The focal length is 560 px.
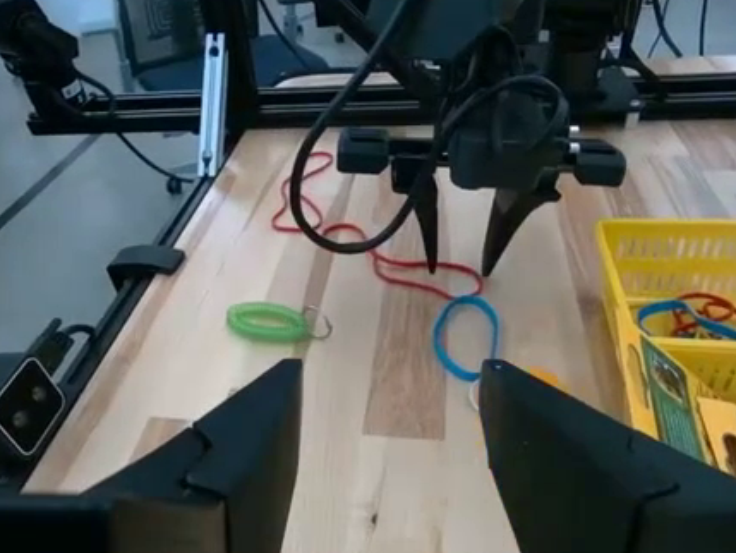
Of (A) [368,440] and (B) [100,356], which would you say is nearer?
(A) [368,440]

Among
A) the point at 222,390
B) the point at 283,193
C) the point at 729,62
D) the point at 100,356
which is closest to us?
the point at 222,390

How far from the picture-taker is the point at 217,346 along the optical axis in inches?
14.79

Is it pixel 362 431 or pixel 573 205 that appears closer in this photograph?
pixel 362 431

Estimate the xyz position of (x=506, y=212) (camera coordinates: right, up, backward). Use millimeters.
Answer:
(91, 42, -376)

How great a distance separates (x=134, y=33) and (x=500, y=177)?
1833 millimetres

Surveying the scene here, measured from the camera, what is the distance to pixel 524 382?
3.69 inches

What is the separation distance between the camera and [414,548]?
264mm

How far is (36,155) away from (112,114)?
2361mm

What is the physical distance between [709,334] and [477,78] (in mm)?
200

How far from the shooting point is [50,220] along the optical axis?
2.13 meters

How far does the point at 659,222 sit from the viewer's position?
35.9 cm

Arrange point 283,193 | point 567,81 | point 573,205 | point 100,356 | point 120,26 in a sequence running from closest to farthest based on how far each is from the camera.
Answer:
point 100,356
point 573,205
point 283,193
point 567,81
point 120,26

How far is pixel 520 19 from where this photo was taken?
31.5cm

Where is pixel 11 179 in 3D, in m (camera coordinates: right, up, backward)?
(-1.614, 0.438, -2.431)

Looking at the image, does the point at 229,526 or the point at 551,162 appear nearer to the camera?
the point at 229,526

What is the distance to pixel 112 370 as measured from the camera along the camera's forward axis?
1.194ft

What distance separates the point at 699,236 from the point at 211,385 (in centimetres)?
32.0

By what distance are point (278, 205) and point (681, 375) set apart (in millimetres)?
354

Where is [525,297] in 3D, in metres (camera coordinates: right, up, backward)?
(0.109, -0.015, -0.395)

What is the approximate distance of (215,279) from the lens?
1.422ft

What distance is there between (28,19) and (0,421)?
519 millimetres

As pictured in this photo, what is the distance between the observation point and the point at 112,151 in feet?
8.51
